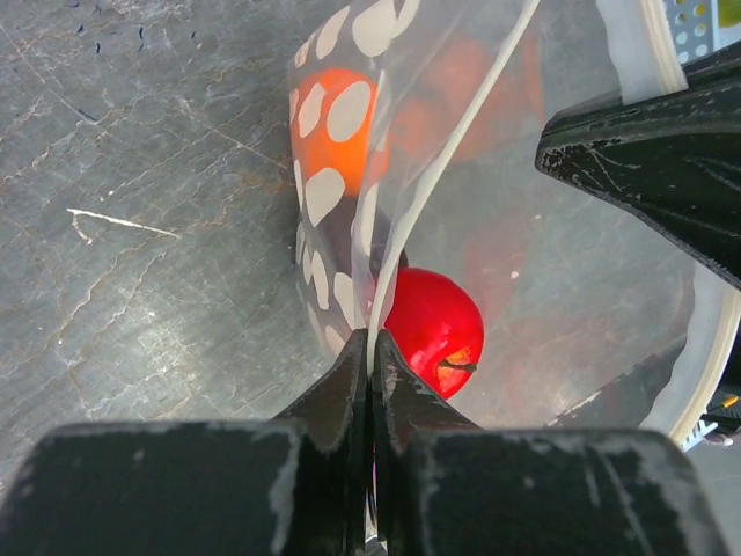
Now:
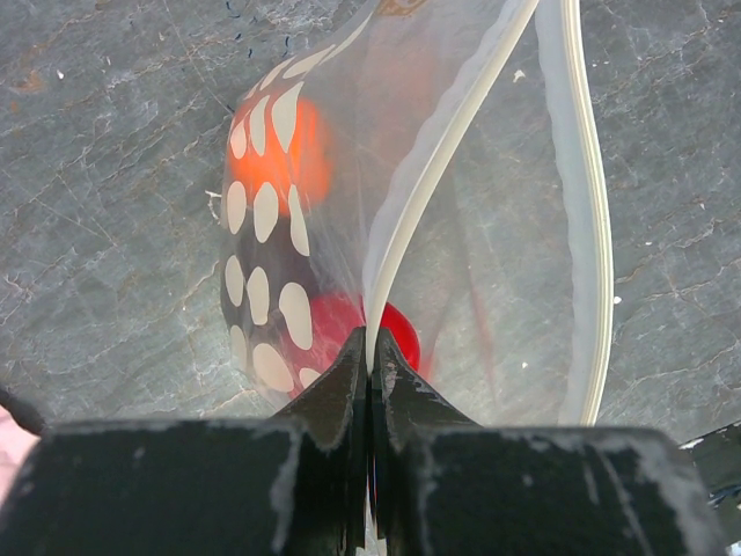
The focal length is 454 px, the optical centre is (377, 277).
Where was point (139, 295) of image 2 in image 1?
[1, 335]
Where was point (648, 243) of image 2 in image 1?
[538, 217]
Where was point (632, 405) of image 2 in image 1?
[538, 371]
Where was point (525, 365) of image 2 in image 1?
hidden
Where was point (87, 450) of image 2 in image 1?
on the gripper
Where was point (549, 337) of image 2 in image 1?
hidden
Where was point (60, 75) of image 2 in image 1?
out of view
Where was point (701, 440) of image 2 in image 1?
[599, 392]
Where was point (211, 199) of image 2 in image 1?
[75, 217]
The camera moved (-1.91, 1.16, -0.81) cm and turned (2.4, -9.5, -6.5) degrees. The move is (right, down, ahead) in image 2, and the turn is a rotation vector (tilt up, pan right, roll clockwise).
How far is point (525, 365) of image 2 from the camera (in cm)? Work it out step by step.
In image 1: hidden, so can't triangulate
Depth by eye ≈ 38.2 cm
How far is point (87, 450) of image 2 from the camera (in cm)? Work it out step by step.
In image 1: it moves with the camera, so can't triangulate
Depth by eye ≈ 3.2 cm
